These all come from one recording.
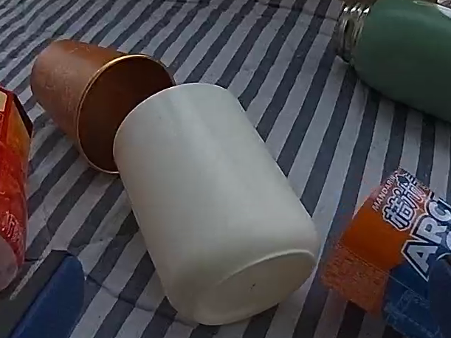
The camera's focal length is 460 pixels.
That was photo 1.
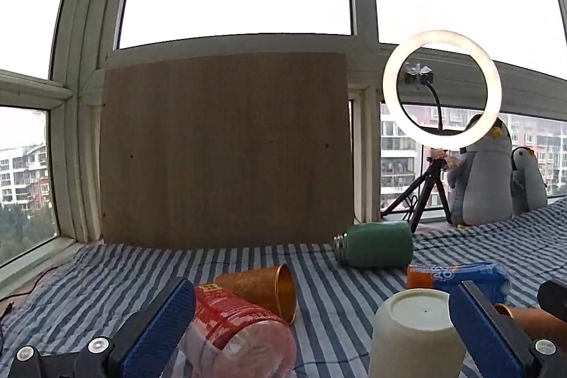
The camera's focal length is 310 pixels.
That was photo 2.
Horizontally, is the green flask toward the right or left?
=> Right
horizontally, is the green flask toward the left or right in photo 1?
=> Right
